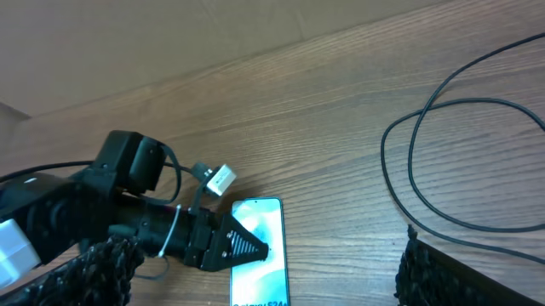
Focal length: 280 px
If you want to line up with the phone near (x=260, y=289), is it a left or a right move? Easy: left.
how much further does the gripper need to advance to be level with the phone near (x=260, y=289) 7.5 in in the pointing direction.
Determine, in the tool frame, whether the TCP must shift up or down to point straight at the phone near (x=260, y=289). It's down.
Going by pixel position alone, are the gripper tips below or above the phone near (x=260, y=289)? In the frame, the gripper tips are above the phone near (x=260, y=289).
